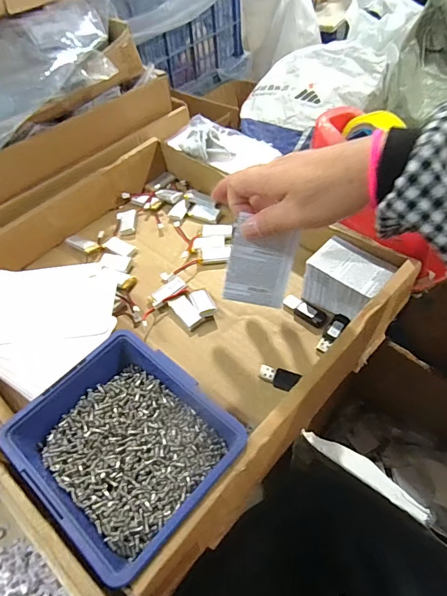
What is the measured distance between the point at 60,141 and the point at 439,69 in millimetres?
1075

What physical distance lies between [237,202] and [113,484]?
228 mm

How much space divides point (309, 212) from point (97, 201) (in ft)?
1.105

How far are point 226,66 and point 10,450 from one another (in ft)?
5.502

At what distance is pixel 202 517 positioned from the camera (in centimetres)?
25.4

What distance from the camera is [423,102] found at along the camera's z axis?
1094 mm

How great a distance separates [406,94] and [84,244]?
3.312 feet

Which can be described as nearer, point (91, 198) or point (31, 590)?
point (31, 590)

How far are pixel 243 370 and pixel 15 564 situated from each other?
0.222 m

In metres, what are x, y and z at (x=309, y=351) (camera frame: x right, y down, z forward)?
(0.082, 0.051, 0.376)

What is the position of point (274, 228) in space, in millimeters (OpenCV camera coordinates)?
(38, -50, 296)

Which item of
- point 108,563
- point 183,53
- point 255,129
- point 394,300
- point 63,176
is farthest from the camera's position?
point 183,53

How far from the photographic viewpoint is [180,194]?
523mm

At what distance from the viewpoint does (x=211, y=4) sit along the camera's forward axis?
140.3 centimetres

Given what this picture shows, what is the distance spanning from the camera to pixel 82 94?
19.28 inches

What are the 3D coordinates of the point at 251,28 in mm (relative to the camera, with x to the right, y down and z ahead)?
(118, -1119, 1697)

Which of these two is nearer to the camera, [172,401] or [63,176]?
[172,401]

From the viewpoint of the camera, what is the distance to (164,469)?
291mm

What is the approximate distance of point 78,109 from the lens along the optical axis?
516 mm

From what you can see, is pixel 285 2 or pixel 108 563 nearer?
pixel 108 563

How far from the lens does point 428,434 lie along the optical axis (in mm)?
903

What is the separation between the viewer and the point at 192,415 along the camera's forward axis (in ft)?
0.992

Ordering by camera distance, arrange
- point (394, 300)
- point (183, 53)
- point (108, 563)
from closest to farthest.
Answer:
point (108, 563)
point (394, 300)
point (183, 53)
